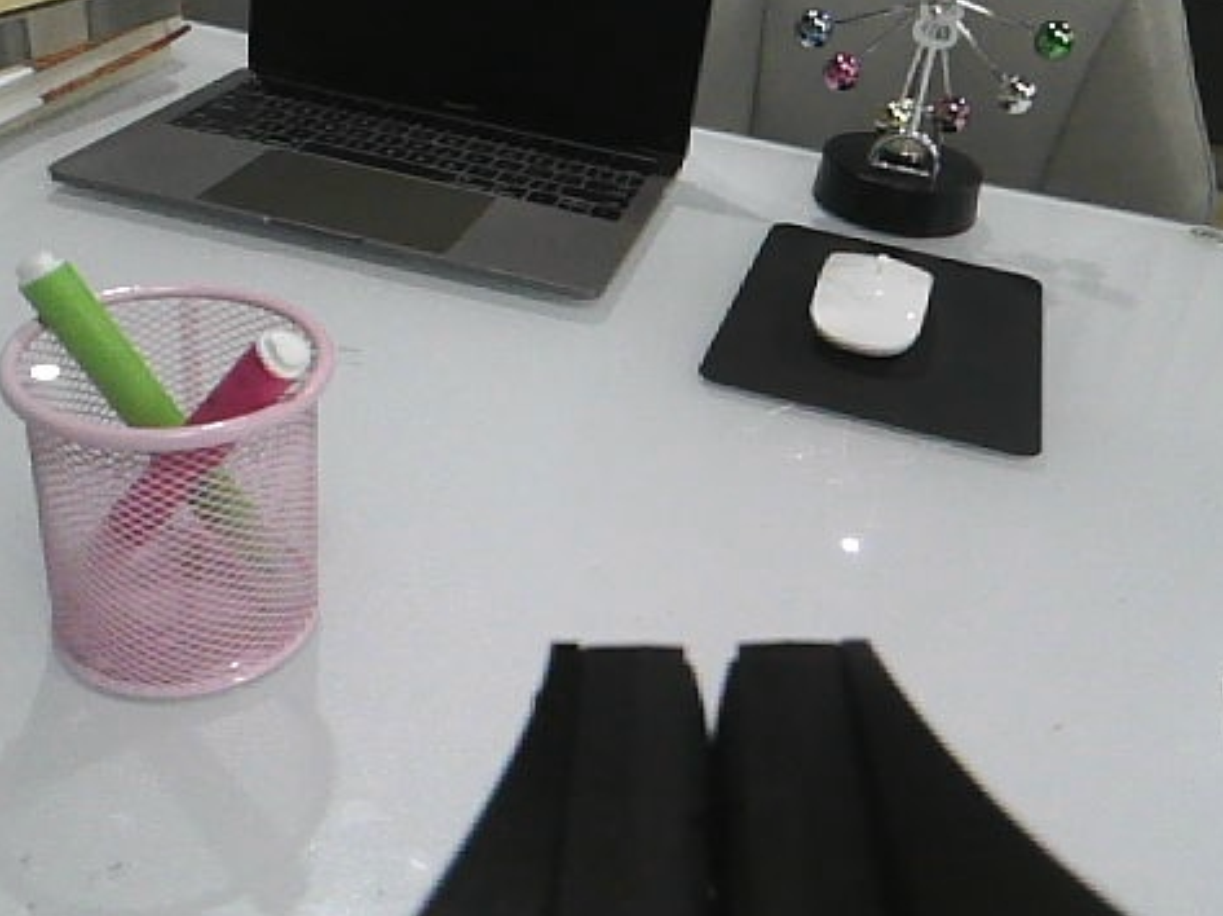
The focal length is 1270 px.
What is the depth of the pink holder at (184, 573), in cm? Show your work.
Actual size ~ 12.7 cm
Opposite edges: (165, 288), (165, 697)
Apparent size = 697 - 288 = 409 px
Distance = focal length * actual size / apparent size = 1270 * 12.7 / 409 = 39.4 cm
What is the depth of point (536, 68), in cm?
81.3
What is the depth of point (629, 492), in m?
0.514
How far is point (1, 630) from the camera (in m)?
0.406
